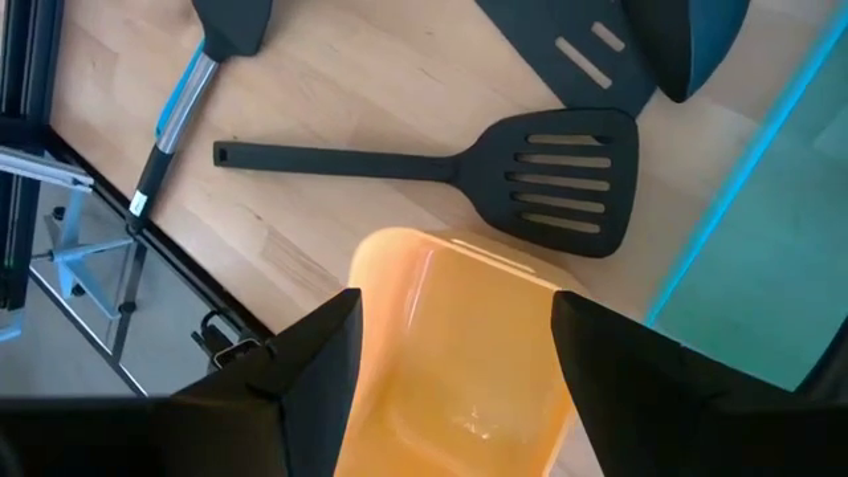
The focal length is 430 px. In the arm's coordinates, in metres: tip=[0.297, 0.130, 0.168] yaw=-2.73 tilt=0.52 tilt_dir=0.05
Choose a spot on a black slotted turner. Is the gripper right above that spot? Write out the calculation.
Black slotted turner: pixel (437, 164)
Where the gripper would land: (571, 226)
Error right in the image ≈ -0.091 m
Error up in the image ≈ 0.033 m
Image right, in the arm's axes = (cos(yaw), sin(yaw)) = (cos(-2.73), sin(-2.73)) = (-0.916, -0.400)
Image up, in the arm's axes = (-sin(yaw), cos(yaw)) = (0.400, -0.916)
Move = error right × image right + error up × image up = -0.091 × (-0.916, -0.400) + 0.033 × (0.400, -0.916) = (0.097, 0.006) m
New position = tip + move = (0.297, 0.130) + (0.097, 0.006) = (0.394, 0.136) m
Distance to move = √(0.097² + 0.006²) = 0.097 m
Lined up (within 0.02 m)? 0.097 ≥ 0.02, so no
